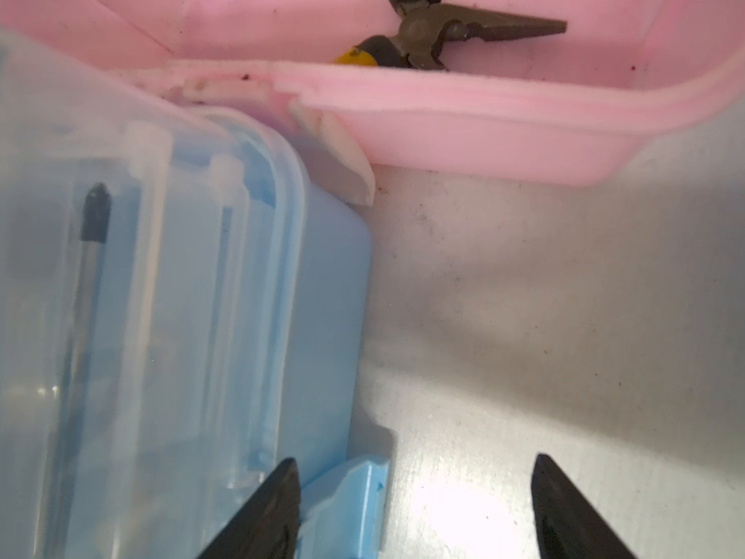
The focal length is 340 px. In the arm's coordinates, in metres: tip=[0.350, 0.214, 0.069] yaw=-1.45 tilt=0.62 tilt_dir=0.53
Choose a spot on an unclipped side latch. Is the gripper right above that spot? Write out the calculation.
Unclipped side latch: pixel (349, 513)
Spot straight below the gripper: (440, 422)
Gap right in the image ≈ -0.035 m
Gap up in the image ≈ -0.031 m
Image right, in the arm's axes = (cos(yaw), sin(yaw)) = (cos(-1.45), sin(-1.45)) = (0.121, -0.993)
Image up, in the arm's axes = (-sin(yaw), cos(yaw)) = (0.993, 0.121)
Move = gap right * image right + gap up * image up = -0.035 * (0.121, -0.993) + (-0.031) * (0.993, 0.121) = (-0.035, 0.031) m
Goal = tip + move = (0.350, 0.214) + (-0.035, 0.031) = (0.315, 0.245) m
Length of the move = sqrt((-0.035)^2 + 0.031^2) = 0.047 m
Lined up (within 0.02 m)? 0.047 >= 0.02, so no
